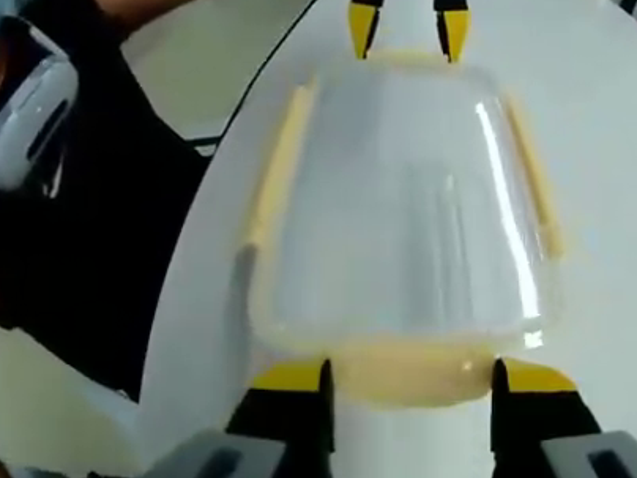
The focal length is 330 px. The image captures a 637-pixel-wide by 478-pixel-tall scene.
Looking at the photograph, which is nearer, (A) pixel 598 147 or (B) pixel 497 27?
(A) pixel 598 147

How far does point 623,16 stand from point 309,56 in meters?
1.321

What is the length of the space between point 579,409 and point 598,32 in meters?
0.993

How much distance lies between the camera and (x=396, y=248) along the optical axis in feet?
0.803

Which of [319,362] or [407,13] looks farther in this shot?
[407,13]

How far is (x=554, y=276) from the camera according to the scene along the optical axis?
0.751 feet

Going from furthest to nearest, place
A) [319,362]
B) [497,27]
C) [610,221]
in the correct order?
[497,27]
[610,221]
[319,362]

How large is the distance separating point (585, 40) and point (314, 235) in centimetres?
78.0

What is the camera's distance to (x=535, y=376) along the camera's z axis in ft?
0.263

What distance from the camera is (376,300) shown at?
229 millimetres

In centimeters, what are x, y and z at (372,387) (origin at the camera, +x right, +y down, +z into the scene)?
(1.8, 5.8, 11.9)

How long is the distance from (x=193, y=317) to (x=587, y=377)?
1.055ft

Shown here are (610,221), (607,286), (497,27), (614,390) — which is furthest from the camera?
(497,27)

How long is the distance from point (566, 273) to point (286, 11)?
2.660 metres

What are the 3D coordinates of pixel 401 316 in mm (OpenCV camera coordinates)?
(56, 54, 223)

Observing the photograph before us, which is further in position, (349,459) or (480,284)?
(480,284)

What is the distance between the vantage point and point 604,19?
1.925 ft

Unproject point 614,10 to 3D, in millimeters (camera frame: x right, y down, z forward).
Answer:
(1092, -928, 675)

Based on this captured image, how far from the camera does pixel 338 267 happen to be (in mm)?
245

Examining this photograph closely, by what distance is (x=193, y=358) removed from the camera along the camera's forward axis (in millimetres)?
240

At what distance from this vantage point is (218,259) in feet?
0.926

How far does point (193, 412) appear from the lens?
21.8 centimetres

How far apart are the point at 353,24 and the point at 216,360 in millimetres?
270
